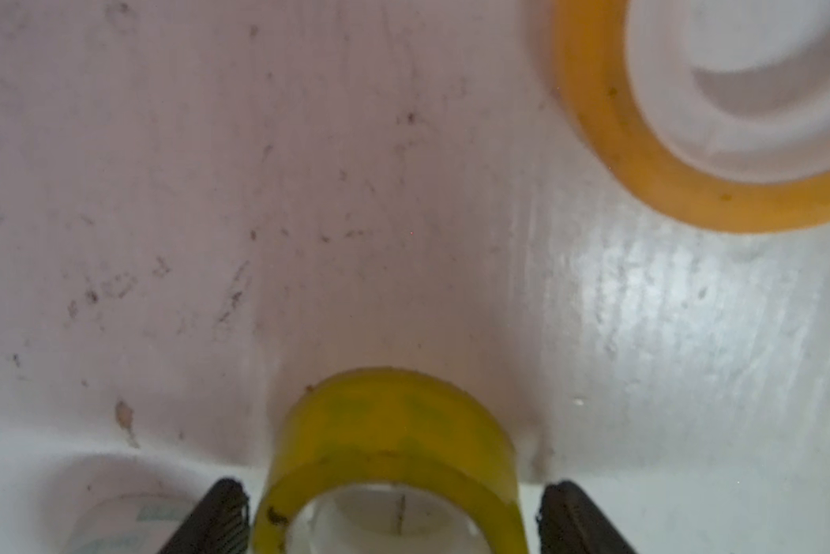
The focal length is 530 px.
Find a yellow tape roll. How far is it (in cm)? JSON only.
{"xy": [390, 550], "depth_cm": 10.4}
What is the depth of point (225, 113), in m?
0.08
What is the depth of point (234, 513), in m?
0.09
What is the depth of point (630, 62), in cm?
6.6
